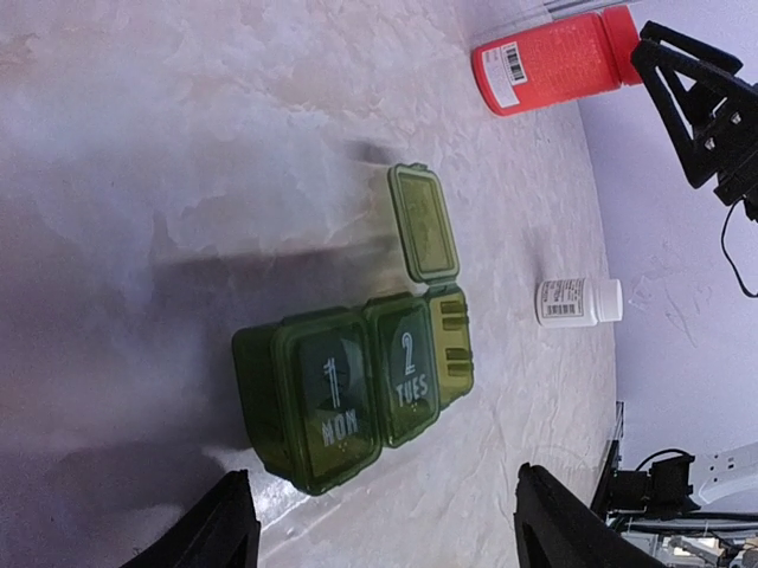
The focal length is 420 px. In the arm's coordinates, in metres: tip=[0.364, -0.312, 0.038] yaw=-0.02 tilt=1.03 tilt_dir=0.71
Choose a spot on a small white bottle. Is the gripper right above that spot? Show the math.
Small white bottle: pixel (580, 302)
Where the gripper would land: (303, 469)
Offset right in the picture ≈ 0.206 m
Offset up in the picture ≈ 0.060 m
Picture right, in the arm's axes = (cos(yaw), sin(yaw)) = (cos(-0.02), sin(-0.02)) = (1.000, -0.020)
Picture up, in the arm's axes = (-sin(yaw), cos(yaw)) = (0.020, 1.000)
Move = offset right * picture right + offset up * picture up = 0.206 * (1.000, -0.020) + 0.060 * (0.020, 1.000) = (0.207, 0.056) m
New position = tip + move = (0.364, -0.312) + (0.207, 0.056) = (0.571, -0.256) m
Length of the move = sqrt(0.207^2 + 0.056^2) = 0.214 m
Lined up (within 0.02 m)? 0.214 >= 0.02, so no
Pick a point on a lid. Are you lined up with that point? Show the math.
Lid: pixel (430, 218)
Where the gripper would land: (303, 469)
Offset right in the picture ≈ 0.037 m
Offset up in the picture ≈ 0.079 m
Picture right, in the arm's axes = (cos(yaw), sin(yaw)) = (cos(-0.02), sin(-0.02)) = (1.000, -0.020)
Picture up, in the arm's axes = (-sin(yaw), cos(yaw)) = (0.020, 1.000)
Move = offset right * picture right + offset up * picture up = 0.037 * (1.000, -0.020) + 0.079 * (0.020, 1.000) = (0.039, 0.078) m
New position = tip + move = (0.364, -0.312) + (0.039, 0.078) = (0.403, -0.234) m
Length of the move = sqrt(0.039^2 + 0.078^2) = 0.087 m
Lined up (within 0.02 m)? 0.087 >= 0.02, so no
